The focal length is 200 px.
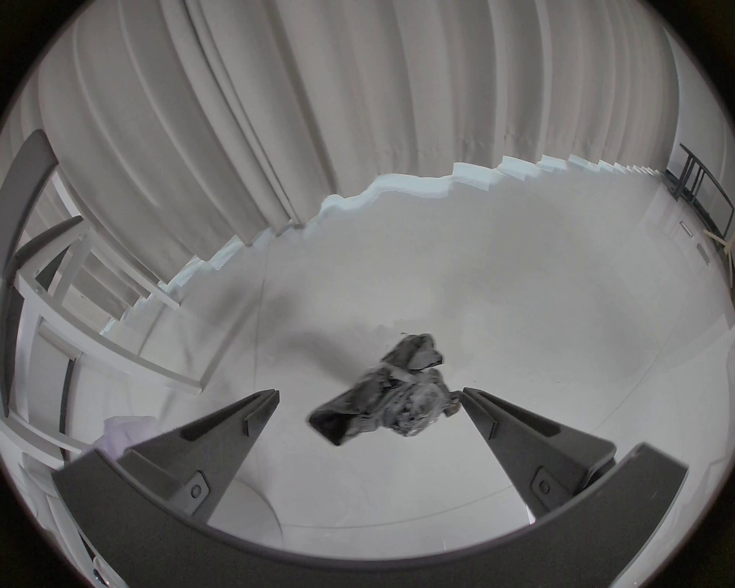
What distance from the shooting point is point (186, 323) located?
0.451m

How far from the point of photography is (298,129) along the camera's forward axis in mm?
373

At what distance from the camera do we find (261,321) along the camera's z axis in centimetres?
38.9

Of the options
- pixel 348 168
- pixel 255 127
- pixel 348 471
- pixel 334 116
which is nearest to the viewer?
pixel 348 471

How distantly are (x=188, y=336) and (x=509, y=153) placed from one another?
3.780 ft

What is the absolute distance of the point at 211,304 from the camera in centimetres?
46.5

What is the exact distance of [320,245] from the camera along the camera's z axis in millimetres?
483

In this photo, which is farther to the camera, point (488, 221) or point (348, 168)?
point (348, 168)

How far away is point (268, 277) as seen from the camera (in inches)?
18.25

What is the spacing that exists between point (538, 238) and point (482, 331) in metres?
0.282

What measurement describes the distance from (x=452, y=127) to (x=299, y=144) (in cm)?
38.3

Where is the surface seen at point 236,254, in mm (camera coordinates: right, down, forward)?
(-426, -128, 574)

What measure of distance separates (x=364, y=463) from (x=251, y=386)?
0.236 meters

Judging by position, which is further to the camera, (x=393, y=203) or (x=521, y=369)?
(x=393, y=203)

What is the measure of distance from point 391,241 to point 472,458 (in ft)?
1.365

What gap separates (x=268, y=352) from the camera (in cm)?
34.3

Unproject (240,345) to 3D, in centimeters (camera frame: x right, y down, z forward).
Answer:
(-26.6, 10.8, 36.7)

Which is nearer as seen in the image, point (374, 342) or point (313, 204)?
point (374, 342)

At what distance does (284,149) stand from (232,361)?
47.3 centimetres

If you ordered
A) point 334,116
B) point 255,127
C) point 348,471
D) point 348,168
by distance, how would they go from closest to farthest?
point 348,471
point 255,127
point 334,116
point 348,168

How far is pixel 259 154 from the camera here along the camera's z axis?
13.90 inches

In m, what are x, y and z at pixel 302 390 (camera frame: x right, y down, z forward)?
(-0.102, 0.155, 0.291)

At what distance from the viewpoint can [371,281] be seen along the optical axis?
0.383m
